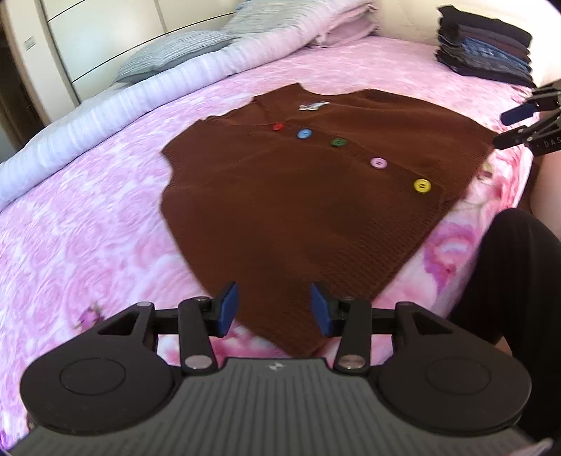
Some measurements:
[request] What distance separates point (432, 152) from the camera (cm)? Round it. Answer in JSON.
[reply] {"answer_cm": 30}
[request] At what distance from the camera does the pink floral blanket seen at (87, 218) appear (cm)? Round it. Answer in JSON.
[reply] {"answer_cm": 39}
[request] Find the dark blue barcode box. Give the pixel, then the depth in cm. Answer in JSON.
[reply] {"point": null, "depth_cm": null}
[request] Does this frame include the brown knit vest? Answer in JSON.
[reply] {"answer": true}
